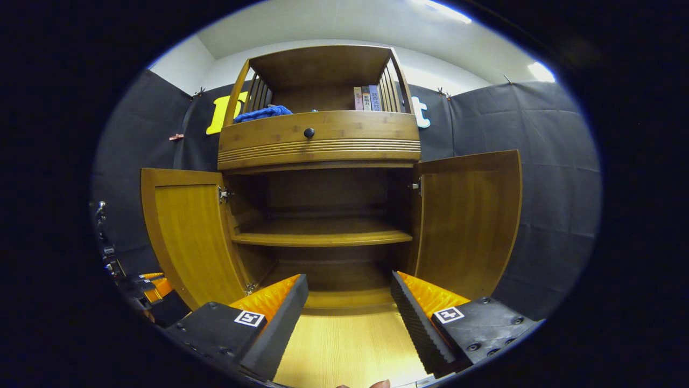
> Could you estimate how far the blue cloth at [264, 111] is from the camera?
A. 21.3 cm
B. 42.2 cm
B
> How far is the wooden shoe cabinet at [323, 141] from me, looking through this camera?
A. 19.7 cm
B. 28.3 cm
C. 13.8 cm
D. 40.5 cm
D
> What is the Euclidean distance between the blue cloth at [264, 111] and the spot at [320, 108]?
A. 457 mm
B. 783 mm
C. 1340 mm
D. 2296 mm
A
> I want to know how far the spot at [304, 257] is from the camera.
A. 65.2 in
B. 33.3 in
B
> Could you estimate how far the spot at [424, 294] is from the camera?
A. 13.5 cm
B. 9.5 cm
B
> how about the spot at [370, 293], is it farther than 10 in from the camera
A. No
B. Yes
B
